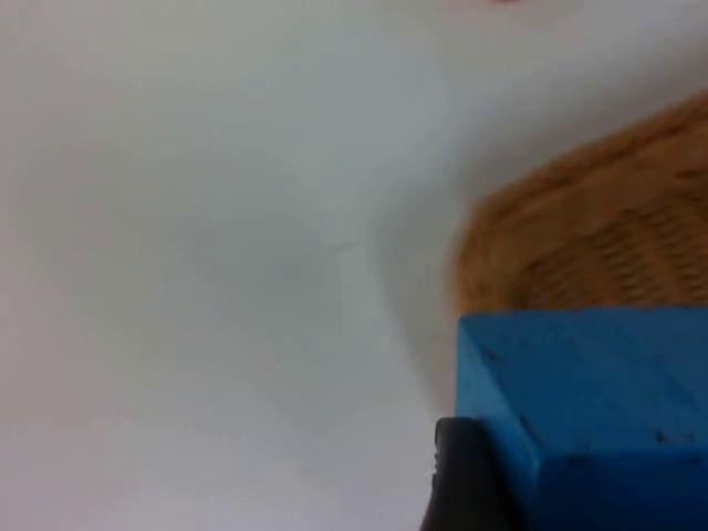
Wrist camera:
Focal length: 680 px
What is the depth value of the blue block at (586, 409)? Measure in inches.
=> 3.7 inches
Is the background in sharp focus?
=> No, it's blurry.
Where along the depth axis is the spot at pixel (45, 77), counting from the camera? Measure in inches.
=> 12.1 inches
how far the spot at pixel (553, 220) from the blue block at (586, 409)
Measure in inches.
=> 7.7 inches
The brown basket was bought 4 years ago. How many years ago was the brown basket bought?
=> The brown basket was bought 4 years ago.
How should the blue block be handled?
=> Grip it firmly by two opposite sides and keep it level while moving it.
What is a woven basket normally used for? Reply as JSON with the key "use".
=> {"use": "holding or carrying items"}
